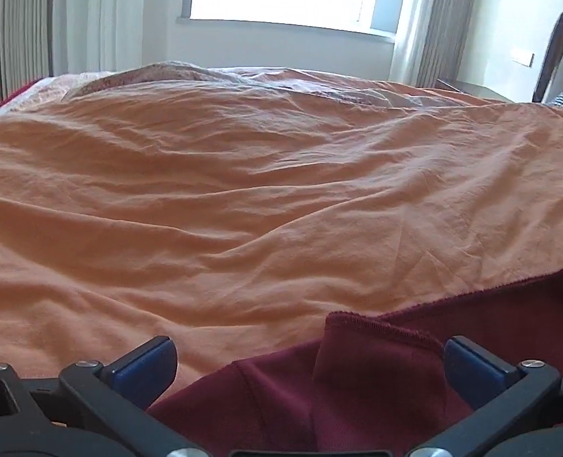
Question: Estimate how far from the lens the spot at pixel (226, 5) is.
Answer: 2.692 m.

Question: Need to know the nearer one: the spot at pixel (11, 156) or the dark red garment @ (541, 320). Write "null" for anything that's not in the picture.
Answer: The dark red garment @ (541, 320).

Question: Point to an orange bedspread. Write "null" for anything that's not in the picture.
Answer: (222, 191)

